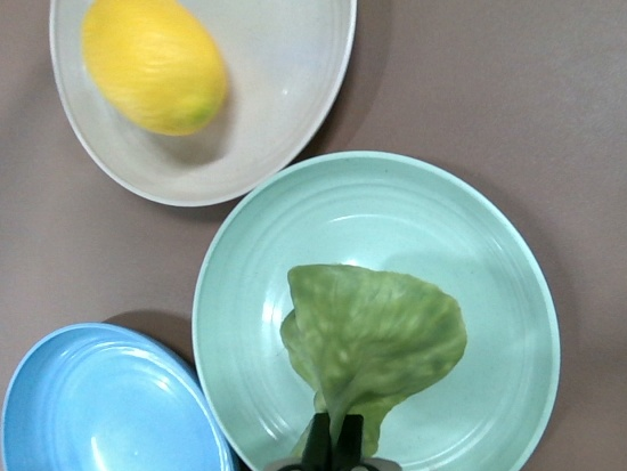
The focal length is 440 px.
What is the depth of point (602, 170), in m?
0.21
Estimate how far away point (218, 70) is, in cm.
23.1
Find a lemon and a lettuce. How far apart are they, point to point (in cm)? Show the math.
Lemon: pixel (153, 59), depth ≈ 21.7 cm
Lettuce: pixel (371, 336), depth ≈ 15.9 cm
Gap across the image ≈ 16.8 cm
Depth gap = 21.7 - 15.9 = 5.8 cm
Straight-line distance = sqrt(gap across the image^2 + depth gap^2) = sqrt(16.8^2 + 5.8^2) = 17.8 cm
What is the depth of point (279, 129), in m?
0.25
